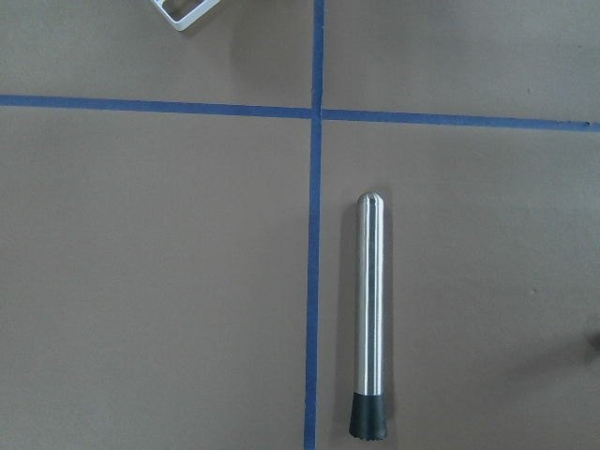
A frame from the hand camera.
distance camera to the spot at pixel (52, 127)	39 centimeters.
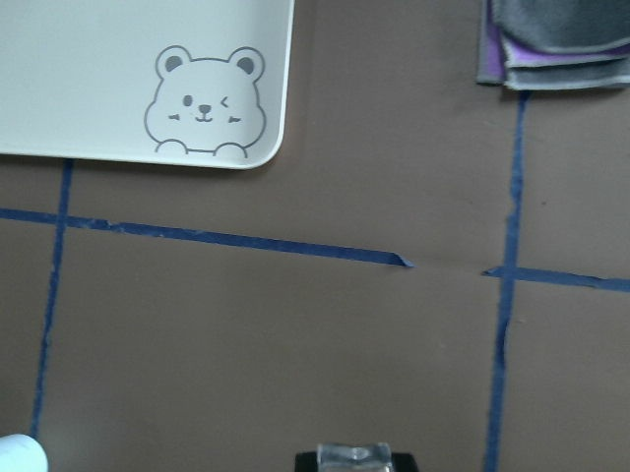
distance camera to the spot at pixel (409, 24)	38 centimeters.
